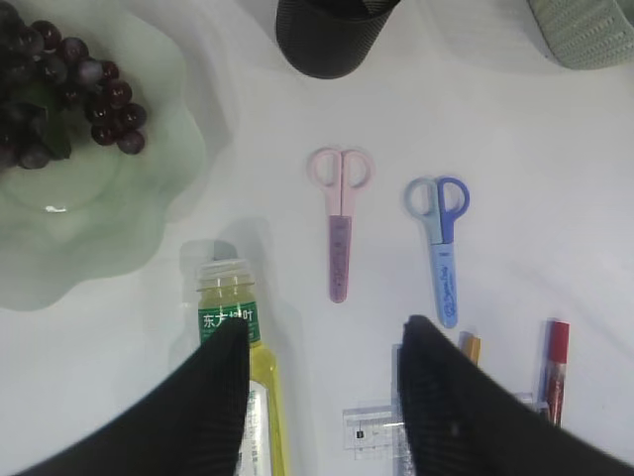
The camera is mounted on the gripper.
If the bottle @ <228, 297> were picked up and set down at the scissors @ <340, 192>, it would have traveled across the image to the right.
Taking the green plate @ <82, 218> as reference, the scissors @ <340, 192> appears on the right side in the photo.
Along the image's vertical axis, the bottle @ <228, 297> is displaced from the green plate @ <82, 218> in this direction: down.
